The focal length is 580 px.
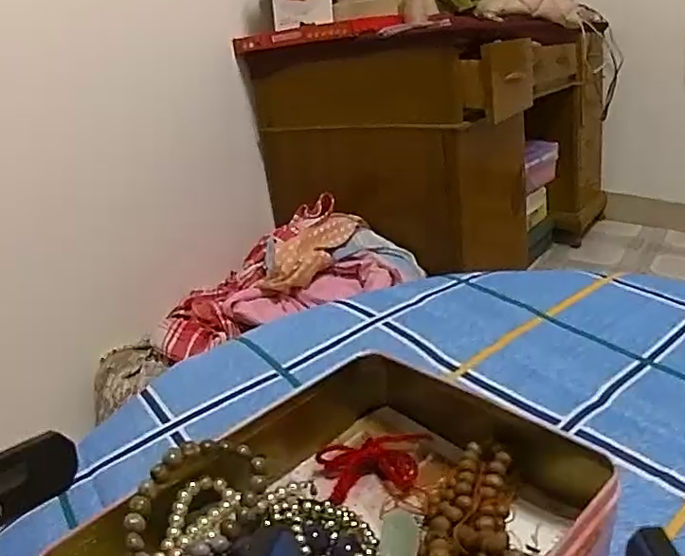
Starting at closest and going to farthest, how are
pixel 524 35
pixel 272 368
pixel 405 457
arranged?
1. pixel 405 457
2. pixel 272 368
3. pixel 524 35

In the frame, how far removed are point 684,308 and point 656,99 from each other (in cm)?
185.5

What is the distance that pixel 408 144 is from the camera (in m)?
1.21

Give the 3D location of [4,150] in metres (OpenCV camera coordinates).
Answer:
(-0.643, -0.265, 0.947)

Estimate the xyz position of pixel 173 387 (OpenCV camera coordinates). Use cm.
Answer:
(-10.9, 6.6, 35.7)

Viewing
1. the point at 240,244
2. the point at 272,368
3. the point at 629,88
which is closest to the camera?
the point at 272,368

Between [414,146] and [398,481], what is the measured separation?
102.6 cm

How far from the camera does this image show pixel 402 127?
3.948ft

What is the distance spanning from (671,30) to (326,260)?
4.935ft

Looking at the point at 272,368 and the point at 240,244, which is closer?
the point at 272,368

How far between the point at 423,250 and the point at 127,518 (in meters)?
1.14

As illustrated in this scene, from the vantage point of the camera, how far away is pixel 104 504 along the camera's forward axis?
0.881ft

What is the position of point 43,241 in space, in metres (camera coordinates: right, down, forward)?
(-0.597, -0.096, 1.048)

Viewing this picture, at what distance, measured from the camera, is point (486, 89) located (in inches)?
43.09

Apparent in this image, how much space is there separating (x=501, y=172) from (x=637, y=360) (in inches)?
41.33

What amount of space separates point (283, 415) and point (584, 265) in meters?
1.72

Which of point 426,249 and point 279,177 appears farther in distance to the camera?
point 279,177

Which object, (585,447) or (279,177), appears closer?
(585,447)

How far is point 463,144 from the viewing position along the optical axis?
1148 mm

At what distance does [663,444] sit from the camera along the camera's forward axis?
243mm

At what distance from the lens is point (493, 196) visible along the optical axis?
4.235ft

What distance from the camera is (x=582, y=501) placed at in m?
0.21

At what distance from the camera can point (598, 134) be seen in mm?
1947
